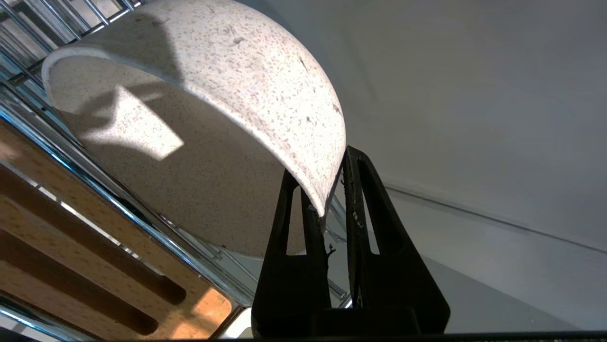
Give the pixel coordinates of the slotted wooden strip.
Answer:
[71,247]

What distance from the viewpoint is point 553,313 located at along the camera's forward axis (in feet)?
0.664

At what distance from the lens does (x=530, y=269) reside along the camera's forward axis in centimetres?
22.8

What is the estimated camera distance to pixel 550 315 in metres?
0.203

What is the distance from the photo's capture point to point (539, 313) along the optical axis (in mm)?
206

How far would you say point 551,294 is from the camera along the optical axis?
0.210 m

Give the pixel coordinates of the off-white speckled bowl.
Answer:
[213,94]

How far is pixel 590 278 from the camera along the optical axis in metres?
0.205

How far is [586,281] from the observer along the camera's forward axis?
205mm

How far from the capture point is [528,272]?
0.746 feet
